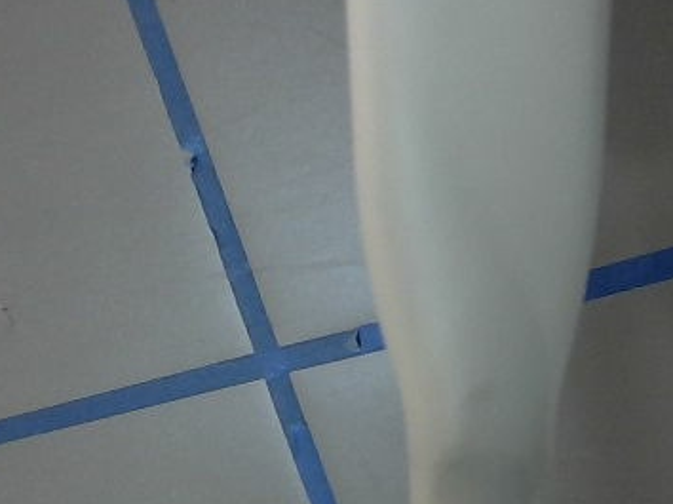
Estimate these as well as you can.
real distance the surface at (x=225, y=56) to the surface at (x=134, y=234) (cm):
7.5
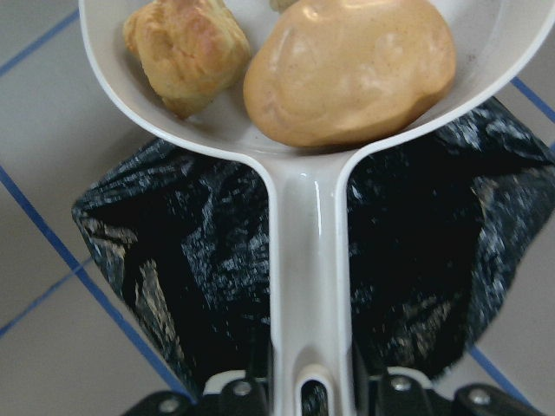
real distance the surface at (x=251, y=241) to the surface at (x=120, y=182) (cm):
11.4
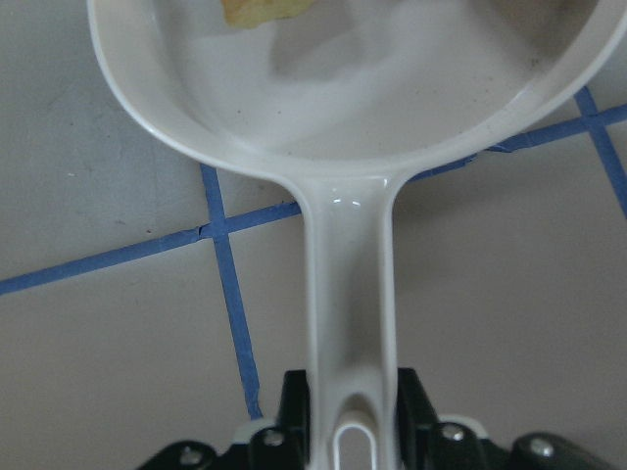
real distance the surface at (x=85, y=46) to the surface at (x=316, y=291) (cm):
32.7
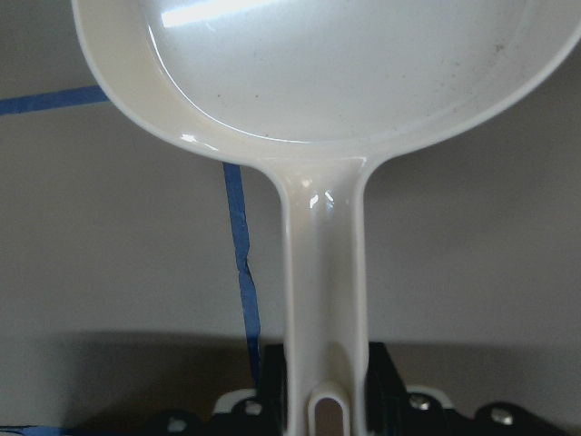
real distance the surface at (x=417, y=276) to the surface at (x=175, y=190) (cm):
15.0
